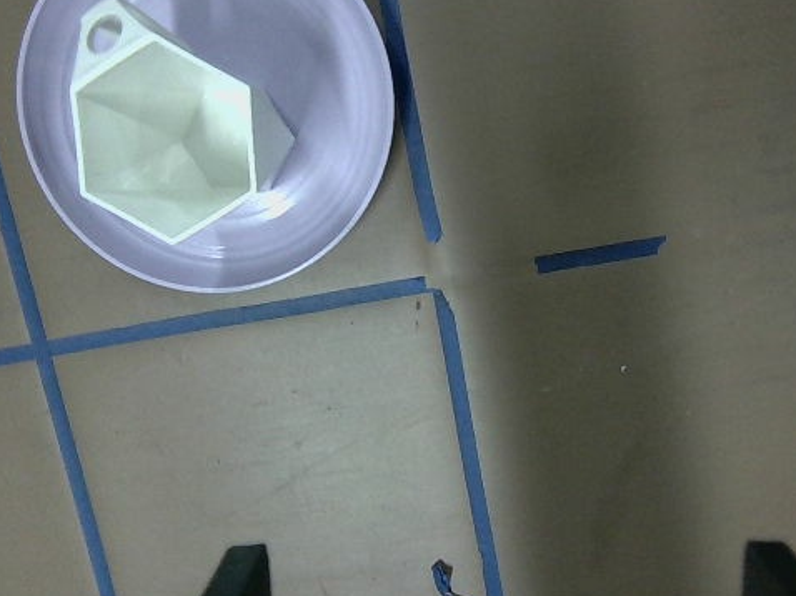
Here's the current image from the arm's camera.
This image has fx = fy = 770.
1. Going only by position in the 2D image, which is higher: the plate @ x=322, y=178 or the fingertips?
In the 2D image, the plate @ x=322, y=178 appears higher than the fingertips.
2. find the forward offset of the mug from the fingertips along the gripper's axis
Something like 259 millimeters.
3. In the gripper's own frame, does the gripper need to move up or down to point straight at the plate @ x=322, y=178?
To aim directly at the plate @ x=322, y=178, the end effector must shift, in its own frame, up.
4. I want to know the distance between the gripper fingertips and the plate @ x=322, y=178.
About 302 millimeters from the plate.
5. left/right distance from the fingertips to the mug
164 millimeters to the left to line up with the mug.
